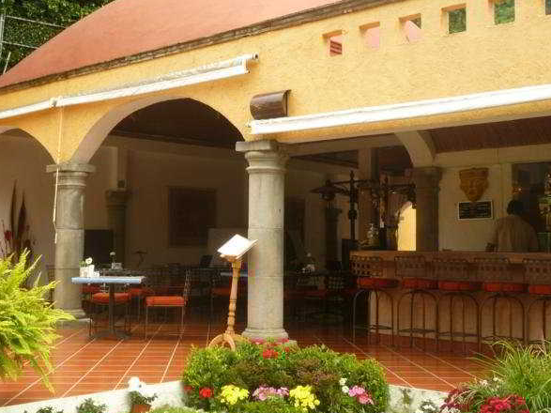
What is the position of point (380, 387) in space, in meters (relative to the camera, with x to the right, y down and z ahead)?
(0.82, 1.41, 6.08)

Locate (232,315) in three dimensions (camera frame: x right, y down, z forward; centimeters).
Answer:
(-43, 107, 760)

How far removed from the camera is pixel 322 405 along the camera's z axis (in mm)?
6030

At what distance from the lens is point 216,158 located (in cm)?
1668

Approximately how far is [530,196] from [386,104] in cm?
498

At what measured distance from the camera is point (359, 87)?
733 cm

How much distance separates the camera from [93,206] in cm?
1499

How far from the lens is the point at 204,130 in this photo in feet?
50.8

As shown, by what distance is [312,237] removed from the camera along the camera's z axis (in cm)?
1934

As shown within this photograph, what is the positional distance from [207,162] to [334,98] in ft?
30.7

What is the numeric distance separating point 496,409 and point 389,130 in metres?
3.96

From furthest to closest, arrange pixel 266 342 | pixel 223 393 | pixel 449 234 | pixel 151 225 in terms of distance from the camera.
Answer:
pixel 151 225
pixel 449 234
pixel 266 342
pixel 223 393

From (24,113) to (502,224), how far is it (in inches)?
258

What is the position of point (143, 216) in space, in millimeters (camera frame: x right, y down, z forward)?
(-2673, 199, 15505)

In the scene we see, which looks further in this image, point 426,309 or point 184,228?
point 184,228

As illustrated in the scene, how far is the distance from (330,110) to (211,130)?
326 inches

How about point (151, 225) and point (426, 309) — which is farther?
point (151, 225)

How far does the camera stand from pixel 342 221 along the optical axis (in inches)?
811

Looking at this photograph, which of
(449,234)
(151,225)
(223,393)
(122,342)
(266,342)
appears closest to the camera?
(223,393)

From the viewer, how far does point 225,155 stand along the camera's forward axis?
16.8m

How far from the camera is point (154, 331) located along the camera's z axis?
9777 millimetres

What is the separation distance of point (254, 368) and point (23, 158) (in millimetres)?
9265
